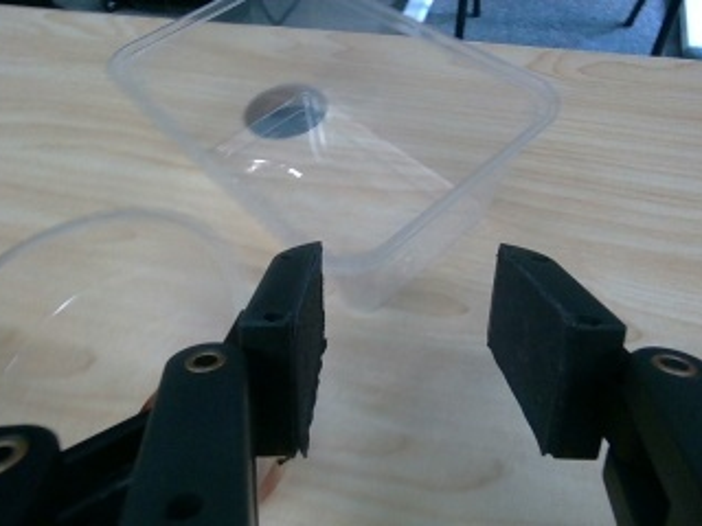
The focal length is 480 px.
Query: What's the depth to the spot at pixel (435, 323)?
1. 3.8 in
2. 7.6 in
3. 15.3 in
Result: 2. 7.6 in
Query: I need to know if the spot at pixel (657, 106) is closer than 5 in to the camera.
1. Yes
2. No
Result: 2. No
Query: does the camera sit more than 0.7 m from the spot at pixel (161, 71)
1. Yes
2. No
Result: 2. No
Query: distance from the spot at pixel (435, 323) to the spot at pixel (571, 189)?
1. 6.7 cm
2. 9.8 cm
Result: 2. 9.8 cm
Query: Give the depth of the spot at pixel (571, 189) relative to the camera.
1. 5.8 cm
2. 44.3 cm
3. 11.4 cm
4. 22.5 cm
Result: 4. 22.5 cm
